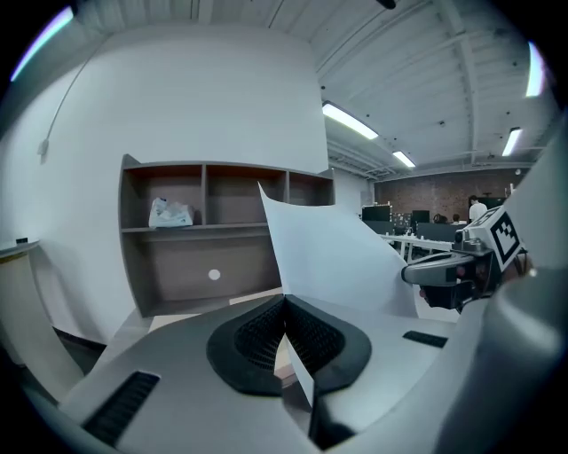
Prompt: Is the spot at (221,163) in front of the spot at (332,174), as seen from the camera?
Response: Yep

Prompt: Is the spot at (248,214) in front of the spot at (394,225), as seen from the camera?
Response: Yep

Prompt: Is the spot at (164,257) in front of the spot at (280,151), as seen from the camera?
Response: Yep

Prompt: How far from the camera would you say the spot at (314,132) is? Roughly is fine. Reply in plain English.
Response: Measured from the camera, the spot at (314,132) is 691 millimeters away.

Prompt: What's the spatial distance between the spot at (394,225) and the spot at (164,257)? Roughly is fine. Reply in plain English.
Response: Going straight from the spot at (394,225) to the spot at (164,257) covers 2810 millimeters.

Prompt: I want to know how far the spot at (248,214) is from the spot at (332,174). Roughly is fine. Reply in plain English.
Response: As the crow flies, the spot at (248,214) to the spot at (332,174) is 445 millimeters.

